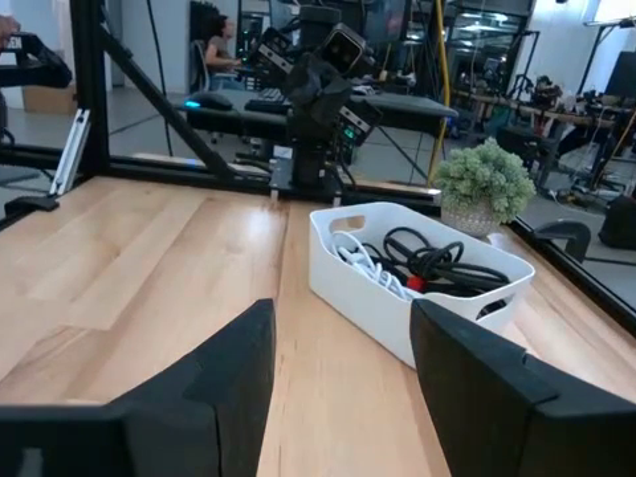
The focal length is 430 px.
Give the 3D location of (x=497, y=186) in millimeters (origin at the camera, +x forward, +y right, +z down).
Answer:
(614, 256, -74)

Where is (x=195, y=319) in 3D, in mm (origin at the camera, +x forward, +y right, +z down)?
(386, -112, 74)

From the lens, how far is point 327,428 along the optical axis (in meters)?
0.29

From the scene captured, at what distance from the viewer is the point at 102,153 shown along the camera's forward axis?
71.3 cm

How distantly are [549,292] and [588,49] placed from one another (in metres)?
5.14

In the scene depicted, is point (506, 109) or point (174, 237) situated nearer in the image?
point (174, 237)

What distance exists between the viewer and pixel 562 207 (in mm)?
4105

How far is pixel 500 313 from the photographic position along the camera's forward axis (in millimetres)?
379

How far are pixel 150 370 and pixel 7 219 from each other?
0.36 m

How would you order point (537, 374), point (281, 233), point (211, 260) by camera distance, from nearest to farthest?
point (537, 374)
point (211, 260)
point (281, 233)

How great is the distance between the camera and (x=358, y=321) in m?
0.41

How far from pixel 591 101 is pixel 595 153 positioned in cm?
55.8

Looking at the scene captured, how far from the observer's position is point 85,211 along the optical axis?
57.7 centimetres

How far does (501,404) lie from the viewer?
67 mm

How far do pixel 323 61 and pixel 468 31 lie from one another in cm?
475.0

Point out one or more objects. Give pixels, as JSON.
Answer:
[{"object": "red tie", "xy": [419, 281]}]

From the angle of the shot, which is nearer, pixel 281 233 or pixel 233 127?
pixel 281 233

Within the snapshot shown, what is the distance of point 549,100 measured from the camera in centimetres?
438.5
